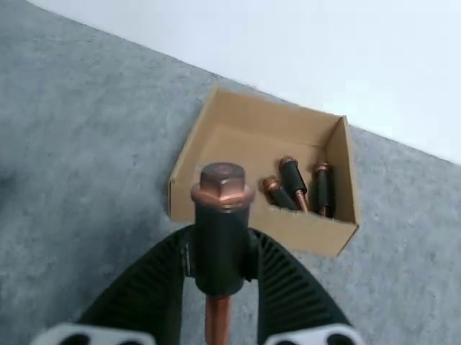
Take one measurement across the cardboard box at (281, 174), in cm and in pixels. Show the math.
Real size ≈ 15.0 cm
Edge pixels: (181, 151), (356, 191)
Apparent size = √((356 − 181)² + (191 − 151)²) = 180 px
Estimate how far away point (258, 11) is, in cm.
40.6
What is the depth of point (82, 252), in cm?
25.1
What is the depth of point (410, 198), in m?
0.351
